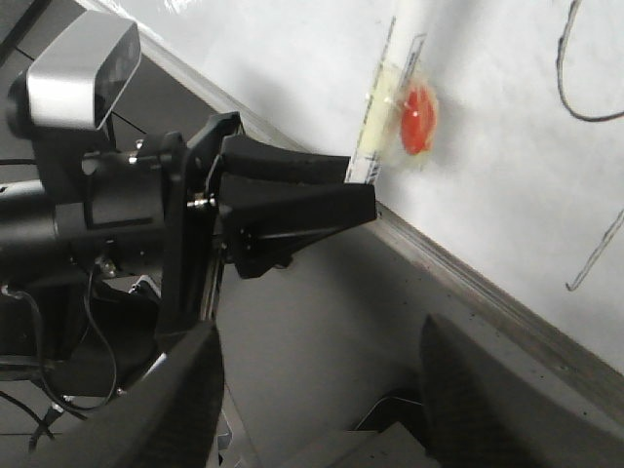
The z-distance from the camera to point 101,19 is 19.7 cm.
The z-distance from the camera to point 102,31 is 19.3 cm.
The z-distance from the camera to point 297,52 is 29.0 cm.
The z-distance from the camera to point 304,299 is 124.1 cm.
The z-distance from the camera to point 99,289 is 39.2 cm.
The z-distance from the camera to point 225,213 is 20.3 cm.
